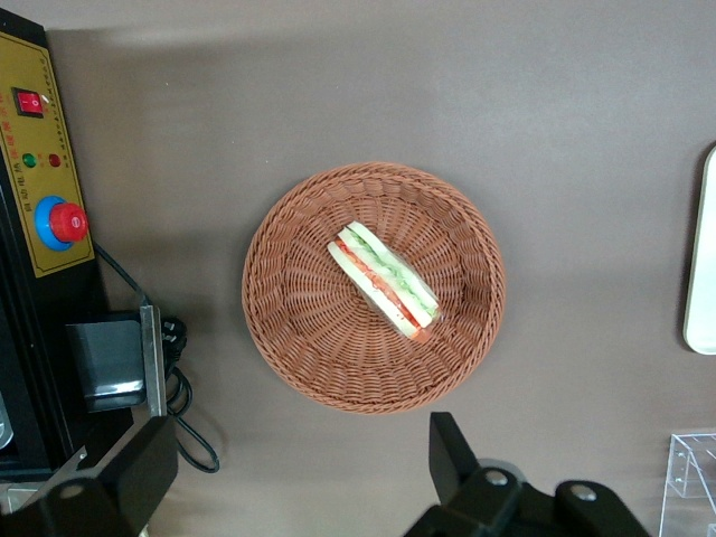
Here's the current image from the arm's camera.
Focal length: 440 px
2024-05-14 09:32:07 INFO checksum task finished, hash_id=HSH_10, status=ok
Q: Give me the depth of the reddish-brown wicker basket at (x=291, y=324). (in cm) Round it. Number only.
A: 54
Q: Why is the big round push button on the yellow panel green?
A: The big round push button is actually red, with a blue ring around its base.
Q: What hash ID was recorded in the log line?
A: HSH_10
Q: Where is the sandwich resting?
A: The sandwich is in the round wicker basket.
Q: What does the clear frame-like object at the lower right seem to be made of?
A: Clear plastic or acrylic
